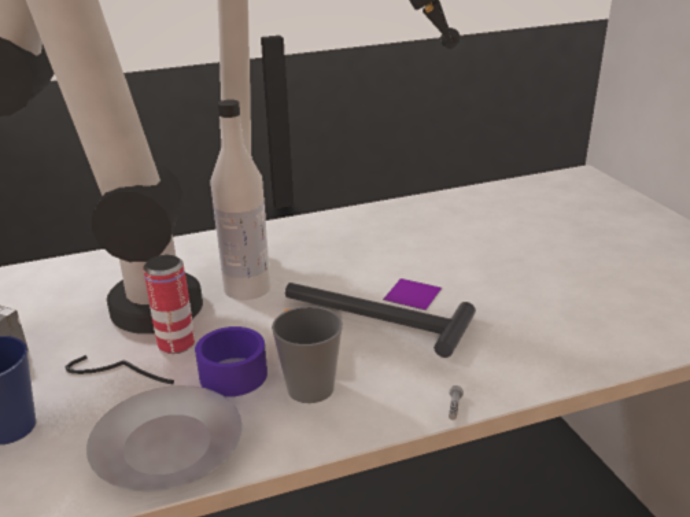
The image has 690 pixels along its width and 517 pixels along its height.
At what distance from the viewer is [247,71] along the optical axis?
107.6 cm

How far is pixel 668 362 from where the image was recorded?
97.5 cm

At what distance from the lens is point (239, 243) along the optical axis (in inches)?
42.74

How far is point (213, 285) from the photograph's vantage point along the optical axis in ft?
3.85

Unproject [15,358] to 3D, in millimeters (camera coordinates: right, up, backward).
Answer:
(-401, -122, -876)

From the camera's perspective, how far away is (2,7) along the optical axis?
2.902 feet

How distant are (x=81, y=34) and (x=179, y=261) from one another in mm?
302

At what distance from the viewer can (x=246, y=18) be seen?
1.04m

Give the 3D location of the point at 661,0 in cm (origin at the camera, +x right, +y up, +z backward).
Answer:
(56.1, 45.7, -132.3)

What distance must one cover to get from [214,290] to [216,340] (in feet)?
0.65

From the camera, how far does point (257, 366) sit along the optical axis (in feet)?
3.04

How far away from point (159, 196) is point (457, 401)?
47.6 centimetres

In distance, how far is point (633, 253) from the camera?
4.077ft

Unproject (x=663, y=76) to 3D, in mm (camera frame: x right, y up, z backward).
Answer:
(577, 331, -1350)

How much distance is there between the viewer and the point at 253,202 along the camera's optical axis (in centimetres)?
106.5
